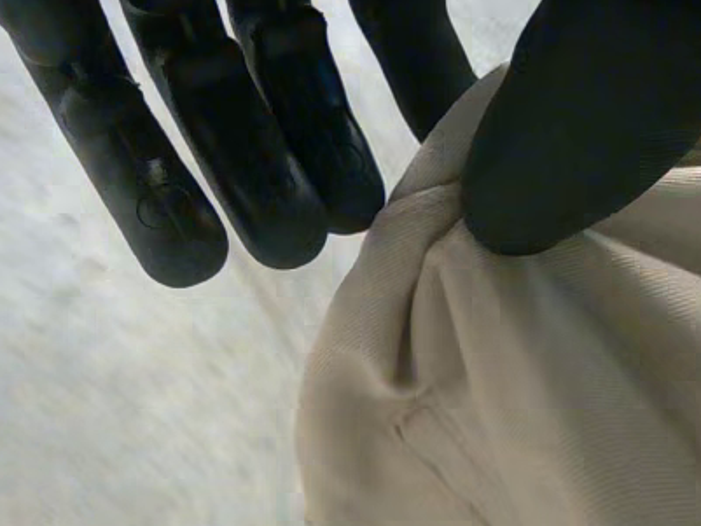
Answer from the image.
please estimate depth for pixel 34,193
~697 mm
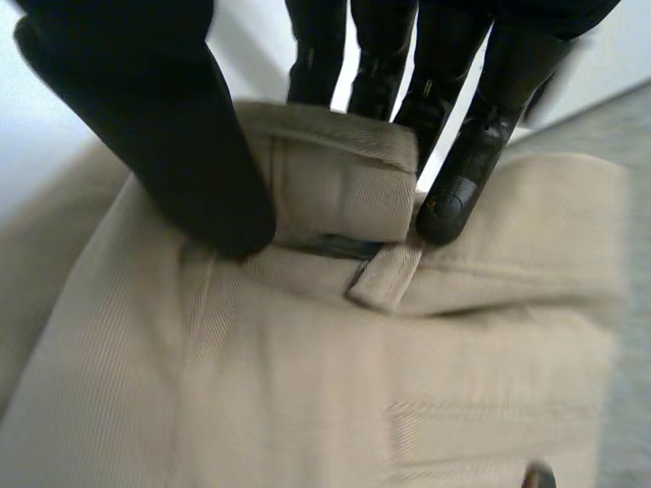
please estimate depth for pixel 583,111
~740 mm
